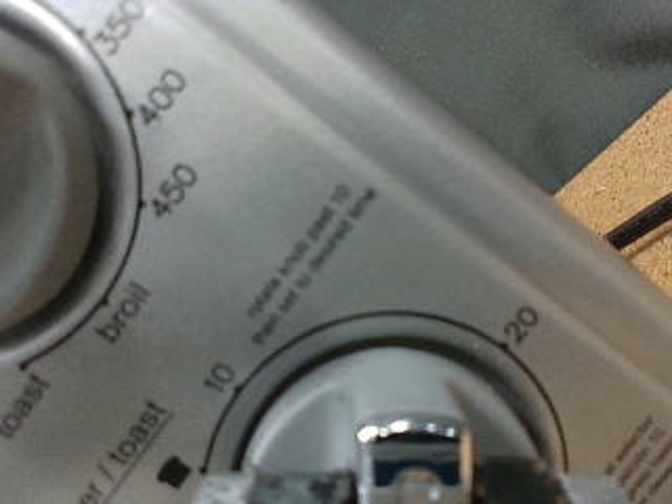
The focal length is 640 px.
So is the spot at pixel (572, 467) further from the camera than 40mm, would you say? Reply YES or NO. YES.
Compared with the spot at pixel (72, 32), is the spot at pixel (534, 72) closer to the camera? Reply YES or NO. NO.
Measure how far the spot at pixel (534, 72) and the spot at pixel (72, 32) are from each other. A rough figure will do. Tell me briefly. ~281mm
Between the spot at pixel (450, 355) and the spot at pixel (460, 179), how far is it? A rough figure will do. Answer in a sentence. I'd say 21mm.
